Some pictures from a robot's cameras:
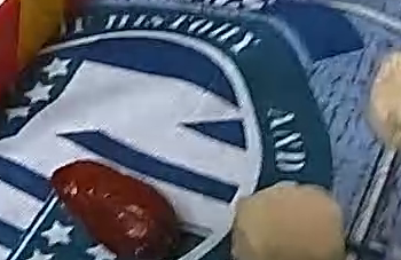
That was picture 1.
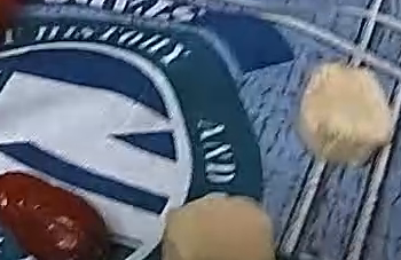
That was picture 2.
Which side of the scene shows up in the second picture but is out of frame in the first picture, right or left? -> right
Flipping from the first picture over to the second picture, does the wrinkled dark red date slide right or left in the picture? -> left
